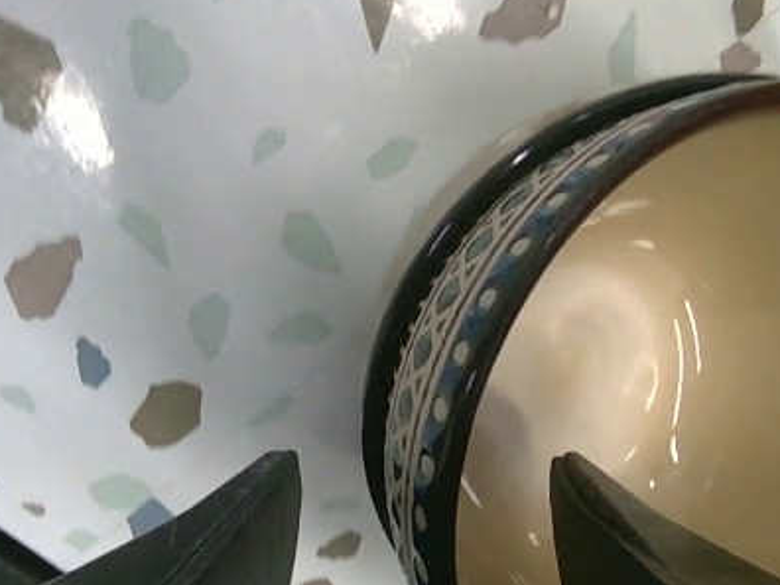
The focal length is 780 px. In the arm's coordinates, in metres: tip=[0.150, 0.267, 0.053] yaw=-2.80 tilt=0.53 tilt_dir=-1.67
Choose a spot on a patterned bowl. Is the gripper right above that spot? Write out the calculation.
Patterned bowl: at (538, 268)
Spot straight below the gripper: (378, 379)
Offset right in the image ≈ 0.005 m
Offset up in the image ≈ 0.050 m
Image right, in the arm's axes = (cos(yaw), sin(yaw)) = (cos(-2.80), sin(-2.80)) = (-0.942, -0.335)
Image up, in the arm's axes = (-sin(yaw), cos(yaw)) = (0.335, -0.942)
Move = offset right * image right + offset up * image up = 0.005 * (-0.942, -0.335) + 0.050 * (0.335, -0.942) = (0.012, -0.049) m
Goal = tip + move = (0.150, 0.267) + (0.012, -0.049) = (0.162, 0.218) m
Length of the move = sqrt(0.012^2 + (-0.049)^2) = 0.050 m
Lined up (within 0.02 m)? 0.050 >= 0.02, so no
